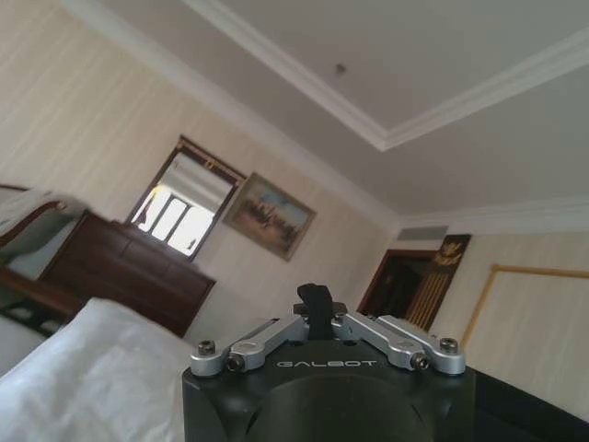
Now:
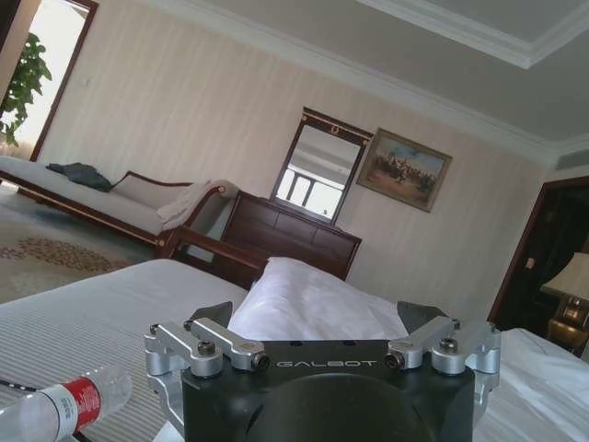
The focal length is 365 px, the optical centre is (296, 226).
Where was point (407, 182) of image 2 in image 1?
[271, 229]
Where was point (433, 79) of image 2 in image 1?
[308, 139]
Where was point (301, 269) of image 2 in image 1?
[118, 321]
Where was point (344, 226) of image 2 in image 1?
[203, 263]
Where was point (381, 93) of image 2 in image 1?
[261, 139]
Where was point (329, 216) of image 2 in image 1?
[189, 252]
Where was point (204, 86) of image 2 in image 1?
[69, 84]
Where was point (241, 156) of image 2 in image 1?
[100, 170]
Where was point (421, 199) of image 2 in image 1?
[283, 247]
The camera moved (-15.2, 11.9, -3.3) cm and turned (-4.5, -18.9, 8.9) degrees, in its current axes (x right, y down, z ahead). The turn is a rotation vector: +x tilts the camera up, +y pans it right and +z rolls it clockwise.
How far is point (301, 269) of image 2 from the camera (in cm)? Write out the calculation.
Same point in image 1: (118, 321)
Lens distortion: small
With the camera's turn undone = (118, 321) rotated by (4.5, 18.9, -8.9) degrees = (264, 299)
Shift in x = 264 - 301 = -37 px
Pixels from centre = 264 - 296 = -32 px
Depth = (focal length * move right - pixels from centre * move ahead) / shift = (365 * (-15.2) - (-32) * (-3.3)) / (-37) = (-5548 - 105.6) / (-37) = -5653.6 / (-37) = 152.8 cm
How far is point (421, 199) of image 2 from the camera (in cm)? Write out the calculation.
Same point in image 1: (283, 247)
Lens distortion: small
With the camera's turn undone = (283, 247) rotated by (4.5, 18.9, -8.9) degrees = (407, 211)
Shift in x = 407 - 421 = -14 px
Pixels from centre = 407 - 296 = 111 px
Depth = (focal length * move right - pixels from centre * move ahead) / shift = (365 * (-15.2) - 111 * (-3.3)) / (-14) = (-5548 - (-366.3)) / (-14) = -5181.7 / (-14) = 370.1 cm
